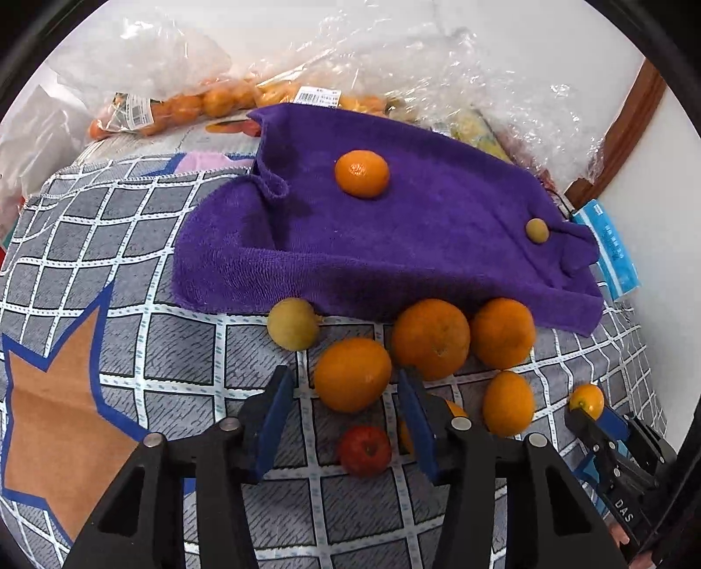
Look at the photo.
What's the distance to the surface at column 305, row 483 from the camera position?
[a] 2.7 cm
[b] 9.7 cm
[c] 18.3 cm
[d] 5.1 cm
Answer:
[b] 9.7 cm
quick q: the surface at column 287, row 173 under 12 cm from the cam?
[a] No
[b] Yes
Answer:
[a] No
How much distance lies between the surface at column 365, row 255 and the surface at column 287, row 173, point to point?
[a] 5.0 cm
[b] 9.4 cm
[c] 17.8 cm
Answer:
[b] 9.4 cm
